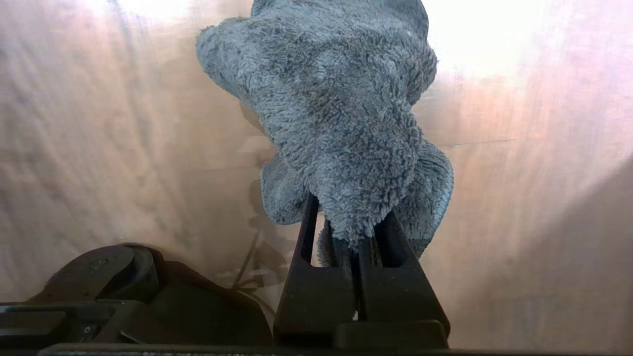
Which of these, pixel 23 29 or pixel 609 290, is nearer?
pixel 23 29

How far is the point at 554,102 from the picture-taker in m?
0.431

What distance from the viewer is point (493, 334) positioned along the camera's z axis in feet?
1.999

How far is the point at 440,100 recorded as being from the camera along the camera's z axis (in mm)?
429

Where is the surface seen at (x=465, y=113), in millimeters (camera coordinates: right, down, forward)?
(204, -96, 437)

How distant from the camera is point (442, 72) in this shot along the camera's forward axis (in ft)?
1.356

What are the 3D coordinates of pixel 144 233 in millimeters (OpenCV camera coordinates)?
(-288, 83, 520)

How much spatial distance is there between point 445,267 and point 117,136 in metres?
0.562

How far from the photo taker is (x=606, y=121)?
1.445ft

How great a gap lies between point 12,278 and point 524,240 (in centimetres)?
89.4

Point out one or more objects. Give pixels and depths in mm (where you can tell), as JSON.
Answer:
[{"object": "cloth", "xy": [336, 124]}, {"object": "floor", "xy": [99, 148], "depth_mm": 464}]

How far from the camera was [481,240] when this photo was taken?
0.523 meters

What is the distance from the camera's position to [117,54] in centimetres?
41.4

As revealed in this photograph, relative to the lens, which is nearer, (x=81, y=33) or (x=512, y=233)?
(x=81, y=33)

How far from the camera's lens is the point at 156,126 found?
45.2 cm

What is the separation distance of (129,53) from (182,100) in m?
0.086

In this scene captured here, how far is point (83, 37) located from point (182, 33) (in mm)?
132
